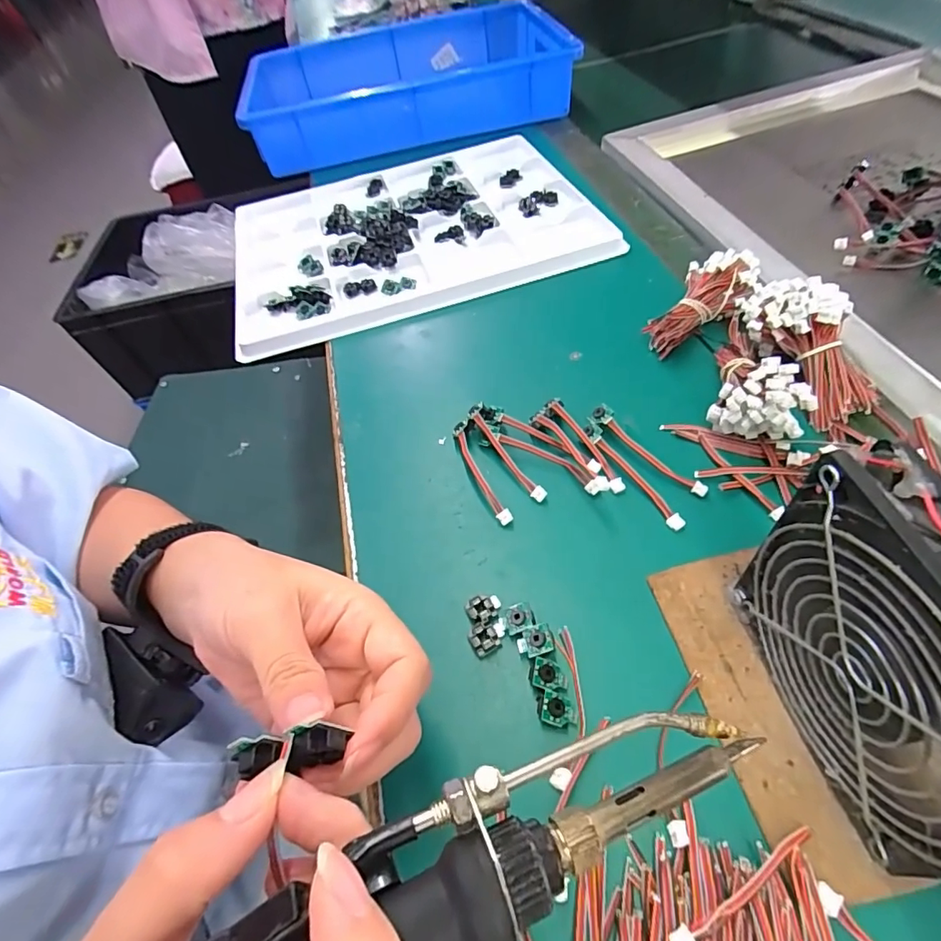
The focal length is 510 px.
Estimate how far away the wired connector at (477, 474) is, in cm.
33.2
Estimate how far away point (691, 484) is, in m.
0.32
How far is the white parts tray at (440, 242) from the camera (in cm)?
53.1
